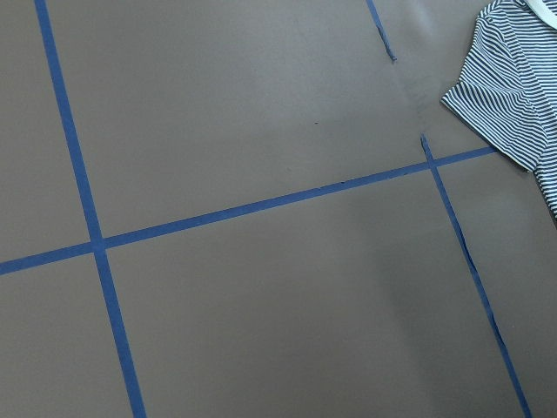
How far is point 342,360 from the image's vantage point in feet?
1.358

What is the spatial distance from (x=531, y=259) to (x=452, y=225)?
12.8 centimetres

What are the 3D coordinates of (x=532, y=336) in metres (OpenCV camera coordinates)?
(0.313, 0.155, 0.499)

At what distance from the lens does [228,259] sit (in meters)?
0.402

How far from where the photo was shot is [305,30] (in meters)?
0.506

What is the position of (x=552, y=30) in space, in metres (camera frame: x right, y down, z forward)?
(0.455, -0.301, 0.669)

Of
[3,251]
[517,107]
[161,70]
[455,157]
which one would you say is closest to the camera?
[3,251]

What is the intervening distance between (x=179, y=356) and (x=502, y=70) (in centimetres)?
59.3

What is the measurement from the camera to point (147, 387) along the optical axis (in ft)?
1.153

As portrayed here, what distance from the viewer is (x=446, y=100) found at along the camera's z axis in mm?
549

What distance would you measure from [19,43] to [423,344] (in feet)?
1.698

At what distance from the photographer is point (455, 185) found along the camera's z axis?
521mm

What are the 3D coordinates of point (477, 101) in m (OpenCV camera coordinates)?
(0.279, -0.154, 0.568)

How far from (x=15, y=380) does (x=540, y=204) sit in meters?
0.641

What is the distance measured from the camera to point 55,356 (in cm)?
33.5

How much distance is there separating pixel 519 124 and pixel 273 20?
38.0 centimetres

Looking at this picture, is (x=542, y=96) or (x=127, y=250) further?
(x=542, y=96)

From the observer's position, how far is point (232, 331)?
15.20 inches

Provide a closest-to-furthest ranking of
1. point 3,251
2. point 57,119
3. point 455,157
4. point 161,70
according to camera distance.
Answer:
point 3,251
point 57,119
point 161,70
point 455,157

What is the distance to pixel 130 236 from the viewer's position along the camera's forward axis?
0.378m

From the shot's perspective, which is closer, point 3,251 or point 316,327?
point 3,251

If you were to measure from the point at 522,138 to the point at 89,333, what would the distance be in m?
0.598
